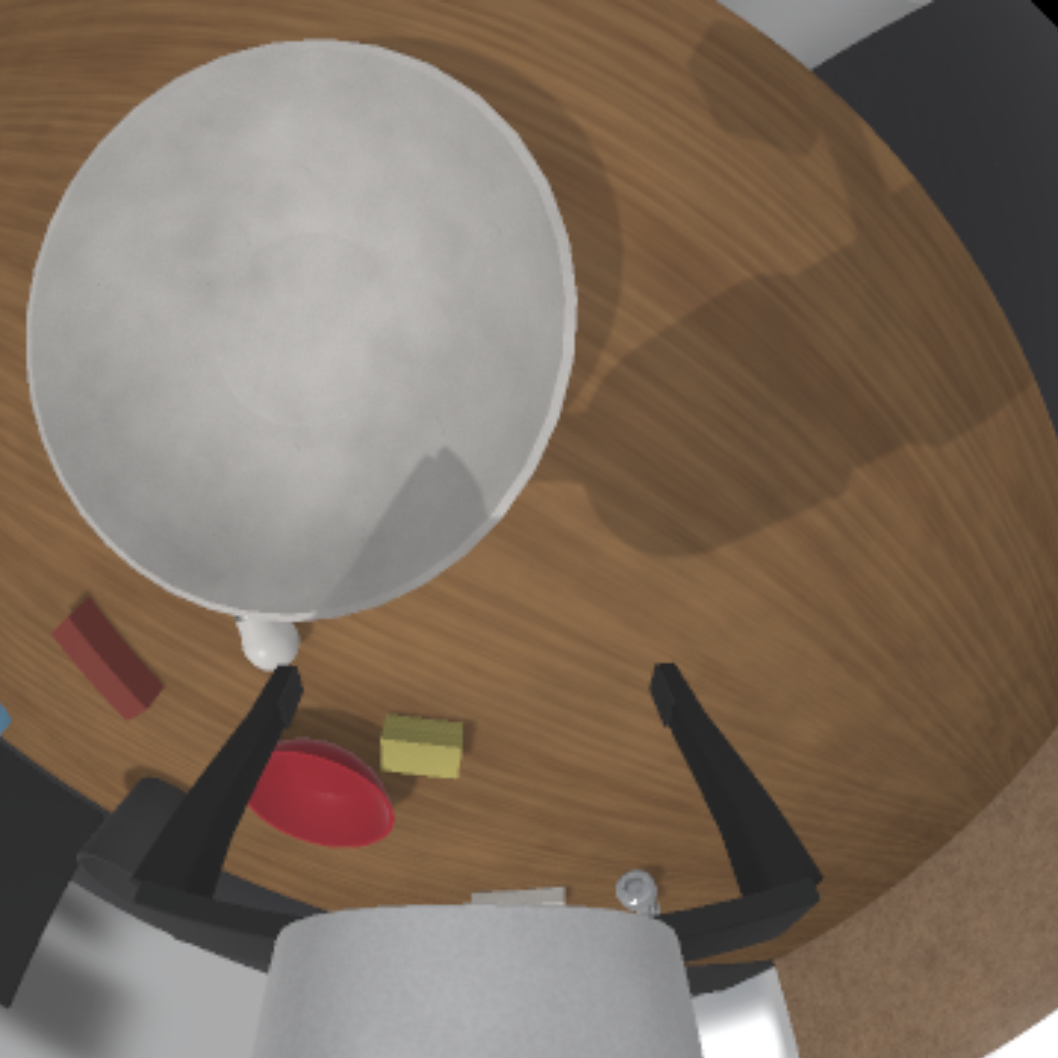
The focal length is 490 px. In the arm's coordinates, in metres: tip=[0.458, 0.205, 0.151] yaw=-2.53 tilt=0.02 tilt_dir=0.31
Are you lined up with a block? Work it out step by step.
Block: pixel (419, 747)
Going straight down, the gripper lands at: (479, 566)
Offset right in the image ~ -0.030 m
Offset up in the image ~ -0.093 m
Image right, in the arm's axes = (cos(yaw), sin(yaw)) = (cos(-2.53), sin(-2.53)) = (-0.819, -0.574)
Image up, in the arm's axes = (-sin(yaw), cos(yaw)) = (0.574, -0.819)
Move = offset right * image right + offset up * image up = -0.030 * (-0.819, -0.574) + (-0.093) * (0.574, -0.819) = (-0.029, 0.093) m
Goal = tip + move = (0.458, 0.205) + (-0.029, 0.093) = (0.429, 0.298) m
Length of the move = sqrt((-0.029)**2 + 0.093**2) = 0.097 m
Lined up (within 0.02 m)? 0.097 >= 0.02, so no
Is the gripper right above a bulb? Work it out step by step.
Bulb: pixel (269, 640)
Going straight down, the gripper lands at: (479, 566)
Offset right in the image ~ -0.092 m
Offset up in the image ~ -0.025 m
Image right, in the arm's axes = (cos(yaw), sin(yaw)) = (cos(-2.53), sin(-2.53)) = (-0.819, -0.574)
Image up, in the arm's axes = (-sin(yaw), cos(yaw)) = (0.574, -0.819)
Move = offset right * image right + offset up * image up = -0.092 * (-0.819, -0.574) + (-0.025) * (0.574, -0.819) = (0.061, 0.073) m
Goal = tip + move = (0.458, 0.205) + (0.061, 0.073) = (0.519, 0.278) m
Length of the move = sqrt(0.061**2 + 0.073**2) = 0.095 m
Lined up (within 0.02 m)? 0.095 >= 0.02, so no
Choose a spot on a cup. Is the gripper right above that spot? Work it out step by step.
Cup: pixel (128, 835)
Going straight down, the gripper lands at: (479, 566)
Offset right in the image ~ -0.236 m
Offset up in the image ~ -0.175 m
Image right, in the arm's axes = (cos(yaw), sin(yaw)) = (cos(-2.53), sin(-2.53)) = (-0.819, -0.574)
Image up, in the arm's axes = (-sin(yaw), cos(yaw)) = (0.574, -0.819)
Move = offset right * image right + offset up * image up = -0.236 * (-0.819, -0.574) + (-0.175) * (0.574, -0.819) = (0.093, 0.279) m
Goal = tip + move = (0.458, 0.205) + (0.093, 0.279) = (0.551, 0.484) m
Length of the move = sqrt(0.093**2 + 0.279**2) = 0.294 m
Lined up (within 0.02 m)? 0.294 >= 0.02, so no
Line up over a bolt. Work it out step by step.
Bolt: pixel (638, 891)
Going straight down, the gripper lands at: (479, 566)
Offset right in the image ~ 0.126 m
Offset up in the image ~ -0.280 m
Image right, in the arm's axes = (cos(yaw), sin(yaw)) = (cos(-2.53), sin(-2.53)) = (-0.819, -0.574)
Image up, in the arm's axes = (-sin(yaw), cos(yaw)) = (0.574, -0.819)
Move = offset right * image right + offset up * image up = 0.126 * (-0.819, -0.574) + (-0.280) * (0.574, -0.819) = (-0.264, 0.157) m
Goal = tip + move = (0.458, 0.205) + (-0.264, 0.157) = (0.194, 0.362) m
Length of the move = sqrt((-0.264)**2 + 0.157**2) = 0.307 m
Already lined up (within 0.02 m)? 0.307 >= 0.02, so no
